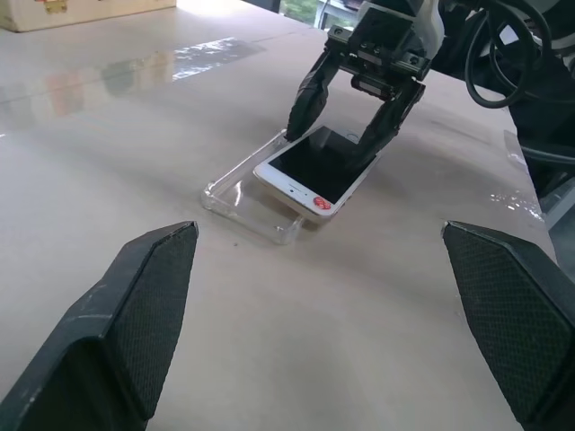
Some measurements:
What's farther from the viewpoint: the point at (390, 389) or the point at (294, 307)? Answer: It would be the point at (294, 307).
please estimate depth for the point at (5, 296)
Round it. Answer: Around 5 inches.
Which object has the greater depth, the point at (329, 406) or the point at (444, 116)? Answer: I think the point at (444, 116).
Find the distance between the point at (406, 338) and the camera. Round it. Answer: Approximately 6 inches.
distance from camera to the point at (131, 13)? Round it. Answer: Estimated at 17 inches.
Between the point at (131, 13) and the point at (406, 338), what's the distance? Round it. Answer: Roughly 19 inches.
